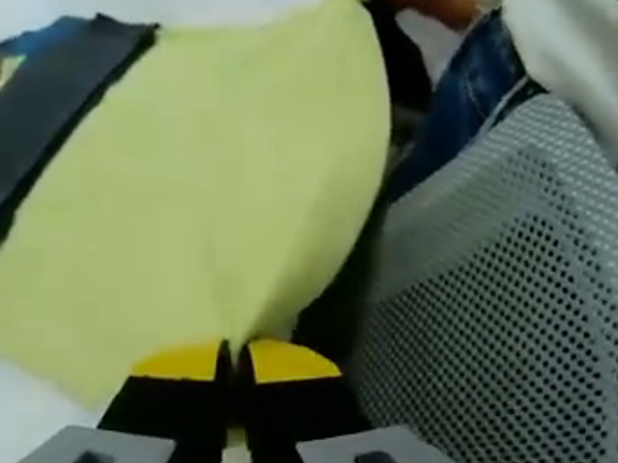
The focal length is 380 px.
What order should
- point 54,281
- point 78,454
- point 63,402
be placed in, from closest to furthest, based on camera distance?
point 78,454 < point 63,402 < point 54,281

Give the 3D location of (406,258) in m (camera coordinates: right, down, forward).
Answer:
(0.049, 0.014, 0.189)

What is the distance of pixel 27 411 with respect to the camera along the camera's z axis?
14.6 centimetres

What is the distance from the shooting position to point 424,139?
238mm

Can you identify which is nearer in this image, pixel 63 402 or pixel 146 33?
pixel 63 402

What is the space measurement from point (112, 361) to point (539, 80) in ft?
0.794

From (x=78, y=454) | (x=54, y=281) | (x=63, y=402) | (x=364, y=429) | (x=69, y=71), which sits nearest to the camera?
(x=78, y=454)

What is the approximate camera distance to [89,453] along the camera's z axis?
0.052 metres

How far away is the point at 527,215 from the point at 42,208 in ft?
0.899

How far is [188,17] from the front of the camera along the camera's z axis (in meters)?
0.376

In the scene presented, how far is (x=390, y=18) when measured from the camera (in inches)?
35.51

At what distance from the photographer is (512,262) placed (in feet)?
0.451

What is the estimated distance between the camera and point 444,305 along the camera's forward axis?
16.4 cm

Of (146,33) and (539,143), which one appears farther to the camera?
(146,33)

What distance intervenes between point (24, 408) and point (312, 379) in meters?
0.168

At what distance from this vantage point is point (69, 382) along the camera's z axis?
0.527ft

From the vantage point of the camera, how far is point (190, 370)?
0.298 ft

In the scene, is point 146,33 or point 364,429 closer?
point 364,429

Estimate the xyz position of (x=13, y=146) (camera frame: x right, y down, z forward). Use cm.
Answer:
(-22.4, -5.9, 22.4)

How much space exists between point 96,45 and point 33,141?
0.468 ft

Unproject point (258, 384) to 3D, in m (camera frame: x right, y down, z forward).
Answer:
(-0.011, 0.038, 0.088)

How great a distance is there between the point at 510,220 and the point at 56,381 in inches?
8.98

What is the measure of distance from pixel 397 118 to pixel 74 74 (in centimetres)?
85.5
